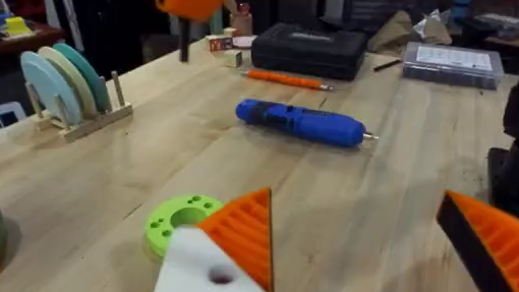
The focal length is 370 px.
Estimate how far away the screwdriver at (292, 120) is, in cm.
58.7
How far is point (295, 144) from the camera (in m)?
0.56
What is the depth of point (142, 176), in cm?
48.9
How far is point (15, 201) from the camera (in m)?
0.44
